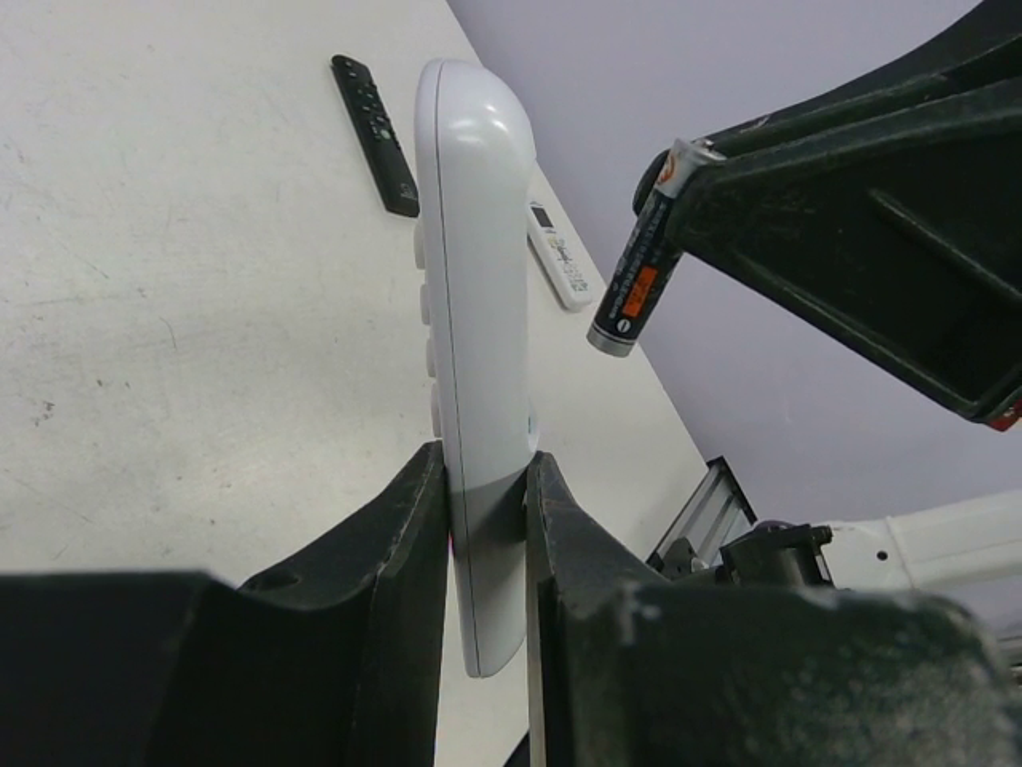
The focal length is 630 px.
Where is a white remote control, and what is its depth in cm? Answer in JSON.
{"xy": [473, 131], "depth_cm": 9.6}
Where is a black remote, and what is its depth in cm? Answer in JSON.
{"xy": [374, 128], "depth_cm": 51.1}
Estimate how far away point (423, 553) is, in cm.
8.5
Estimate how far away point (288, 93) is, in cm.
46.9
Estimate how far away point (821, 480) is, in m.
0.735
